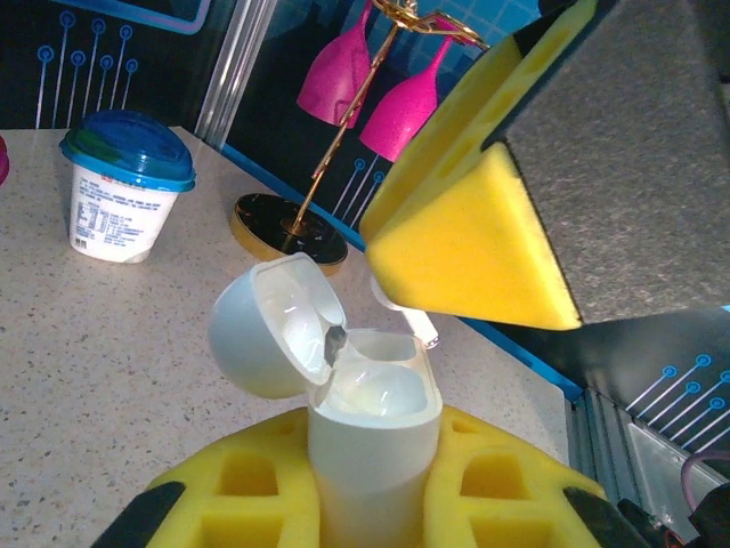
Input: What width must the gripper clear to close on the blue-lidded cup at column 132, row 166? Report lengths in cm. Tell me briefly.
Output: Best guess: 9.3 centimetres.
